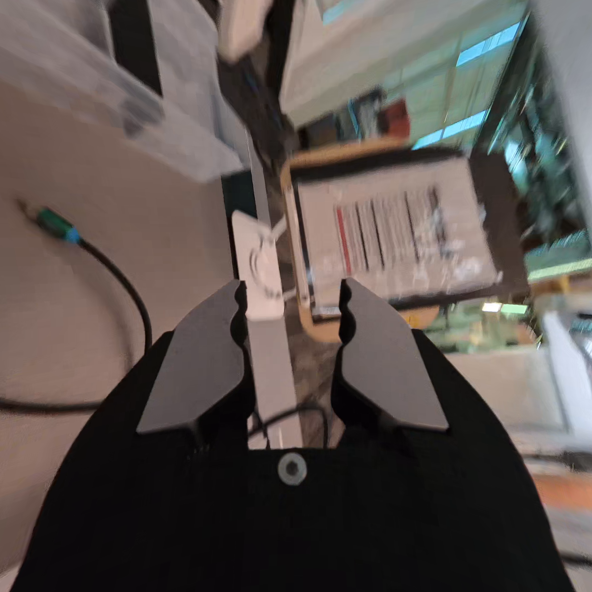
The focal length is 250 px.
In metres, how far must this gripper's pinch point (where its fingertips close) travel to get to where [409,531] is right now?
0.115

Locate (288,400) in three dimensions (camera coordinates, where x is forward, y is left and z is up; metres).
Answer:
(0.575, 0.017, -0.242)

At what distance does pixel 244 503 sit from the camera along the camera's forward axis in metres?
0.045

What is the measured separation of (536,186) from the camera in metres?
3.290

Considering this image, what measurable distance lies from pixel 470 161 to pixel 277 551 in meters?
0.552

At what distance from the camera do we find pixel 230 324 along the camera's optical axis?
0.095 meters

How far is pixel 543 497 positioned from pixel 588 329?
157.3 centimetres

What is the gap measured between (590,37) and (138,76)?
11.440 ft

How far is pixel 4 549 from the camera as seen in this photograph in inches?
7.15

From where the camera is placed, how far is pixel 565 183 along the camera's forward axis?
2628mm

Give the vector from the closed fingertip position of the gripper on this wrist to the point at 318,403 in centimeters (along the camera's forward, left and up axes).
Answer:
(231.6, -22.6, -107.5)

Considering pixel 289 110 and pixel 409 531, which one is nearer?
pixel 409 531

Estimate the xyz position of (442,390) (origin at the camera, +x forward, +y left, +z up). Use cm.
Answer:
(7.0, -4.1, -2.7)

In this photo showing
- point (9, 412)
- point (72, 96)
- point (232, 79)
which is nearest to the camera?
point (232, 79)

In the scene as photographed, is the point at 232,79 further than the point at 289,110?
No

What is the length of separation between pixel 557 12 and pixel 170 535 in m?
3.777

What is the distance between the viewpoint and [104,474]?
53 mm

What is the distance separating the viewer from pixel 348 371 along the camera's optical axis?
0.076m

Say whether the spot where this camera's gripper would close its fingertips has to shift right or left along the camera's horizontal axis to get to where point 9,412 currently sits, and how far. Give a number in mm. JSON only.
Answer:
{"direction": "left", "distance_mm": 225}

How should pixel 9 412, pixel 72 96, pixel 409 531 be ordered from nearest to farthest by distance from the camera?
pixel 409 531, pixel 9 412, pixel 72 96

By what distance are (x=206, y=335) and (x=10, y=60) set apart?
0.325m

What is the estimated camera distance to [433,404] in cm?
6.6

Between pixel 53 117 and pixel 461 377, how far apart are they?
0.414m

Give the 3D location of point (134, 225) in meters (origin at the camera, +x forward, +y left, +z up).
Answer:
(0.317, 0.206, 0.090)

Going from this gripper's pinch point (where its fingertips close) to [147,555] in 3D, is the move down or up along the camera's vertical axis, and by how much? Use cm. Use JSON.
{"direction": "down", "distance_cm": 4.9}

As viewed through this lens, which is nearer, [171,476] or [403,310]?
[171,476]

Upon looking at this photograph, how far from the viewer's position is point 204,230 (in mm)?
430
